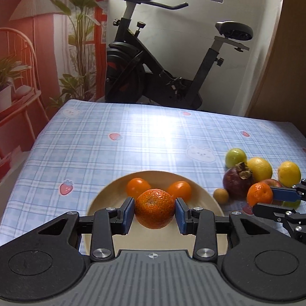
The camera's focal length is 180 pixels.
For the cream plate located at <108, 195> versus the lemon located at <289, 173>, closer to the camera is the cream plate.
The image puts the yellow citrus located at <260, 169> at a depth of 11.2 inches.
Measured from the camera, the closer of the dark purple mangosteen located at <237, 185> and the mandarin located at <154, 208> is the mandarin.
